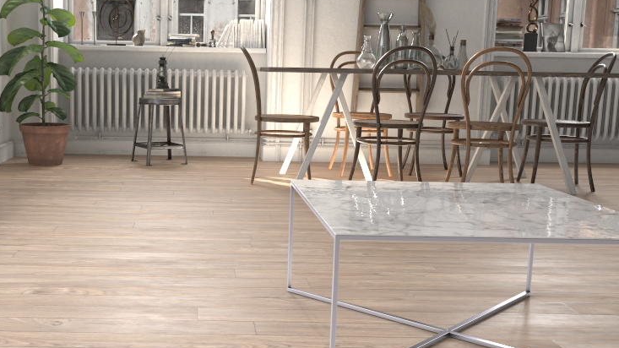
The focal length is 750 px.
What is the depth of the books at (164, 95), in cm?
604.3
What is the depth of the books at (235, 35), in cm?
655.0
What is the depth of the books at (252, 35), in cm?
652.8
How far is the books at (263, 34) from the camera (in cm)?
652.9
